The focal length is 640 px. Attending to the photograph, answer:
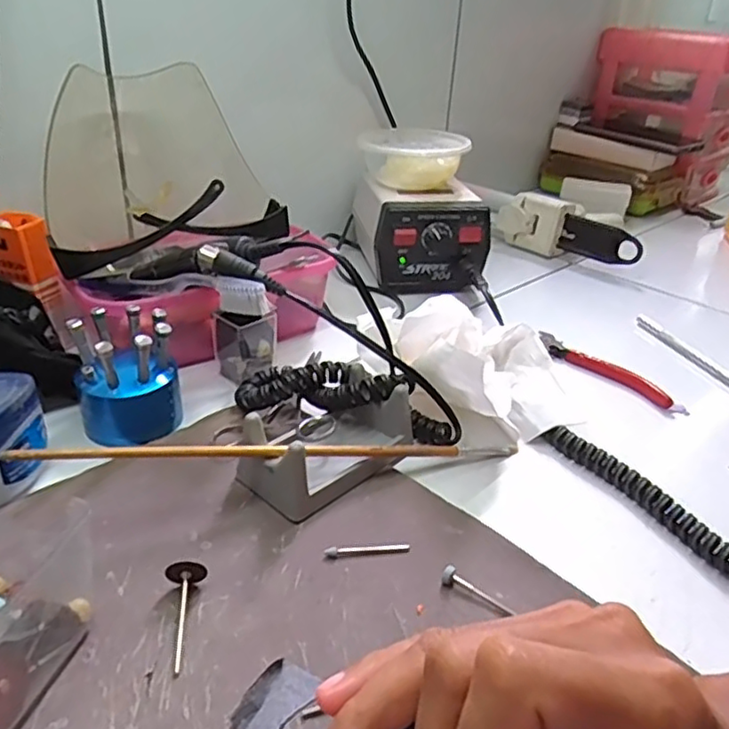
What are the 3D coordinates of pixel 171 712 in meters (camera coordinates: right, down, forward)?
(-0.074, 0.132, 0.245)

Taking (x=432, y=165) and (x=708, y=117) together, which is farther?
(x=708, y=117)

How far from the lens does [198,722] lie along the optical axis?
242 mm

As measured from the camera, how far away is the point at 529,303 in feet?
2.334

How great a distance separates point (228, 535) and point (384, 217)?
0.330 metres

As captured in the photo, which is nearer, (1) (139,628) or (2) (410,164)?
(1) (139,628)

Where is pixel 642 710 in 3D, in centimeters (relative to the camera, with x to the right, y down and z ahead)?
(6.4, 7.9, 14.7)

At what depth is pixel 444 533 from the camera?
1.087 feet

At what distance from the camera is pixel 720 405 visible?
1.510 feet

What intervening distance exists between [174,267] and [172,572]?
0.713 ft

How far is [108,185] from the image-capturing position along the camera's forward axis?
1.580 ft

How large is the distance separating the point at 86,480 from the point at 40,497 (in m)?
0.024

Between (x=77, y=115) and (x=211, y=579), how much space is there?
1.059ft

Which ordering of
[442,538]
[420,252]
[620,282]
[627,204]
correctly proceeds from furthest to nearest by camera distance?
[627,204]
[620,282]
[420,252]
[442,538]

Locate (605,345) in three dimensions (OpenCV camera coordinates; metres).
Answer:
(0.250, -0.020, 0.667)

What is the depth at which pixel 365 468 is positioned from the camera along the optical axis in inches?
14.40

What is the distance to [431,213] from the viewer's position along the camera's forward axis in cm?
56.3

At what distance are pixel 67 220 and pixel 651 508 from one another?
415 mm

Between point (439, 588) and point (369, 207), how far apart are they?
396mm

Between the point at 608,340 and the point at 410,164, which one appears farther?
the point at 608,340

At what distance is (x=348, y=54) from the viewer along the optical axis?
0.596 m

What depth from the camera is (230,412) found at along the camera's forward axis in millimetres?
412

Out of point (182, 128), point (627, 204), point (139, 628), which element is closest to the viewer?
point (139, 628)
